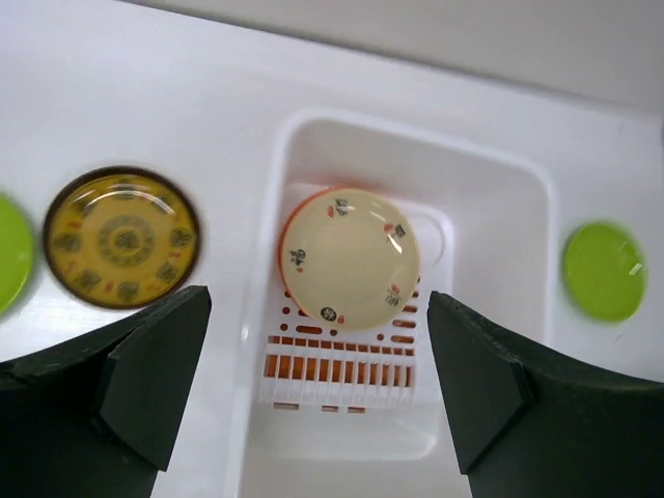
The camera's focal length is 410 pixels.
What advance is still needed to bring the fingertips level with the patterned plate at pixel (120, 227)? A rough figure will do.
21 cm
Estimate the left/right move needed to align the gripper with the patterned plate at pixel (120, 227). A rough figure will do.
left: 22 cm
